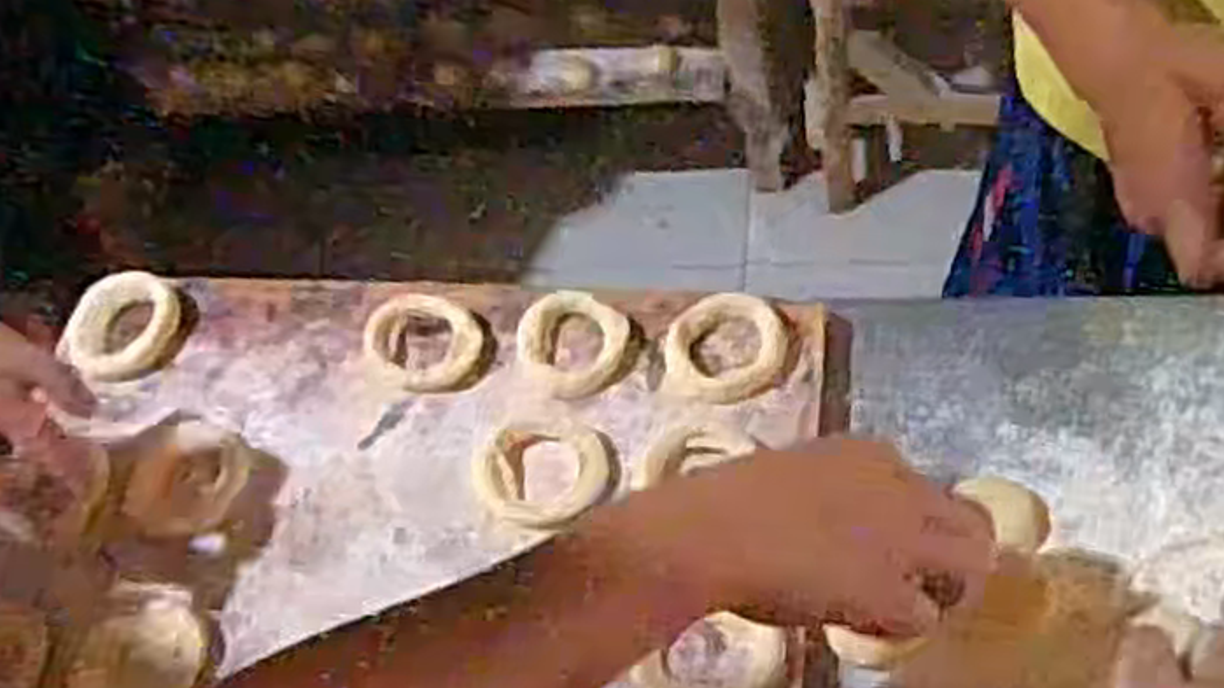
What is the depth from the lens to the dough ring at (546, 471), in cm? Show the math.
Opposite edges: (476, 478), (616, 478)
Actual span parallel to the image plane ~ 7.2 cm
Apparent span = 616 - 476 = 140 px
Focal length ~ 1320 px
Depth = focal length * actual span / apparent span = 1320 * 7.2 / 140 = 67.9 cm
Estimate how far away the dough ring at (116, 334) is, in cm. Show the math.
Opposite edges: (64, 327), (188, 327)
Actual span parallel to the image plane ~ 6.9 cm
Apparent span = 188 - 64 = 124 px
Depth = focal length * actual span / apparent span = 1320 * 6.9 / 124 = 73.5 cm
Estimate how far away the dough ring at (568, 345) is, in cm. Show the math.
Opposite edges: (514, 343), (634, 343)
Actual span parallel to the image plane ~ 6.6 cm
Apparent span = 634 - 514 = 120 px
Depth = focal length * actual span / apparent span = 1320 * 6.6 / 120 = 72.6 cm
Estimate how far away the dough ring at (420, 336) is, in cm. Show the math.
Opposite edges: (362, 342), (492, 342)
Actual span parallel to the image plane ~ 7.2 cm
Apparent span = 492 - 362 = 130 px
Depth = focal length * actual span / apparent span = 1320 * 7.2 / 130 = 73.1 cm
